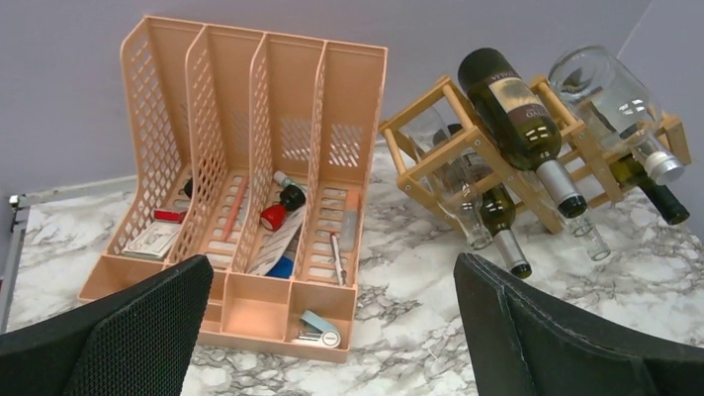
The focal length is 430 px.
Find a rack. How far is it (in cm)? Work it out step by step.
Location: (254, 102)
Edge pixels: (211, 344), (255, 29)
Size in the image = √((255 - 211)² + (344 - 29)²) = 318 px
Real size ≈ 41.4 cm
Distance from the camera = focal length × real size / size in the image = 430 × 41.4 / 318 = 56.0 cm
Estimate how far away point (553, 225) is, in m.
0.718
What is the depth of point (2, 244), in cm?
64.9
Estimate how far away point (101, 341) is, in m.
0.083
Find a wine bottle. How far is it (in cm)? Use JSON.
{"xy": [498, 206], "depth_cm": 63.4}
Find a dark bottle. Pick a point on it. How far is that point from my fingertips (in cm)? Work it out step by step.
Where the fingertips would meet: at (331, 263), depth ≈ 14.9 cm
Dark bottle: at (627, 169), depth ≈ 64.9 cm
Ahead = object depth - fingertip depth = 64.9 - 14.9 = 50.0 cm
Right of the fingertips ≈ 42.7 cm
Down from the fingertips ≈ -7.9 cm
Total distance = √(ahead² + right² + down²) = √(50.0² + 42.7² + (-7.9)²) = 66.2 cm
